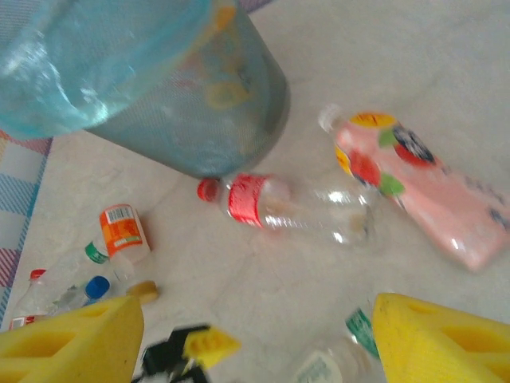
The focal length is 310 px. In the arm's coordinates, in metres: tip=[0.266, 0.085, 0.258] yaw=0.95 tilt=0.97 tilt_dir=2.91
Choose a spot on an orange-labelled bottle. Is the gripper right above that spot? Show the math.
Orange-labelled bottle: pixel (123, 231)
Spot straight below the gripper: (388, 321)
Offset right in the picture: about -0.334 m
Offset up in the picture: about 0.126 m
Picture right, in the arm's axes = (cos(yaw), sin(yaw)) = (cos(0.95), sin(0.95)) = (0.582, 0.813)
Picture up, in the arm's axes = (-sin(yaw), cos(yaw)) = (-0.813, 0.582)
Move = offset right * picture right + offset up * picture up = -0.334 * (0.582, 0.813) + 0.126 * (-0.813, 0.582) = (-0.297, -0.198) m
Goal = tip + move = (0.266, 0.085) + (-0.297, -0.198) = (-0.031, -0.113) m
Distance to move = sqrt((-0.297)^2 + (-0.198)^2) = 0.357 m
Lined up (within 0.02 m)? 0.357 >= 0.02, so no
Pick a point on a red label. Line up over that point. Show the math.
Red label: pixel (247, 199)
Spot straight below the gripper: (388, 321)
Offset right in the picture: about -0.118 m
Offset up in the picture: about 0.127 m
Picture right, in the arm's axes = (cos(yaw), sin(yaw)) = (cos(0.95), sin(0.95)) = (0.582, 0.813)
Picture up, in the arm's axes = (-sin(yaw), cos(yaw)) = (-0.813, 0.582)
Move = offset right * picture right + offset up * picture up = -0.118 * (0.582, 0.813) + 0.127 * (-0.813, 0.582) = (-0.172, -0.022) m
Goal = tip + move = (0.266, 0.085) + (-0.172, -0.022) = (0.094, 0.063) m
Distance to move = sqrt((-0.172)^2 + (-0.022)^2) = 0.173 m
Lined up before moving (within 0.02 m)? 0.173 >= 0.02, so no
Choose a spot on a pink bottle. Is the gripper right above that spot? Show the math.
Pink bottle: pixel (422, 183)
Spot straight below the gripper: (388, 321)
Offset right in the picture: about 0.054 m
Offset up in the picture: about 0.104 m
Picture right, in the arm's axes = (cos(yaw), sin(yaw)) = (cos(0.95), sin(0.95)) = (0.582, 0.813)
Picture up, in the arm's axes = (-sin(yaw), cos(yaw)) = (-0.813, 0.582)
Move = offset right * picture right + offset up * picture up = 0.054 * (0.582, 0.813) + 0.104 * (-0.813, 0.582) = (-0.053, 0.104) m
Goal = tip + move = (0.266, 0.085) + (-0.053, 0.104) = (0.213, 0.189) m
Distance to move = sqrt((-0.053)^2 + 0.104^2) = 0.117 m
Lined up (within 0.02 m)? 0.117 >= 0.02, so no
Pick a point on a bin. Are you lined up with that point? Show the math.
Bin: pixel (200, 120)
Spot straight below the gripper: (388, 321)
Offset right in the picture: about -0.134 m
Offset up in the picture: about 0.197 m
Picture right, in the arm's axes = (cos(yaw), sin(yaw)) = (cos(0.95), sin(0.95)) = (0.582, 0.813)
Picture up, in the arm's axes = (-sin(yaw), cos(yaw)) = (-0.813, 0.582)
Move = offset right * picture right + offset up * picture up = -0.134 * (0.582, 0.813) + 0.197 * (-0.813, 0.582) = (-0.238, 0.006) m
Goal = tip + move = (0.266, 0.085) + (-0.238, 0.006) = (0.028, 0.091) m
Distance to move = sqrt((-0.238)^2 + 0.006^2) = 0.238 m
Lined up (within 0.02 m)? 0.238 >= 0.02, so no
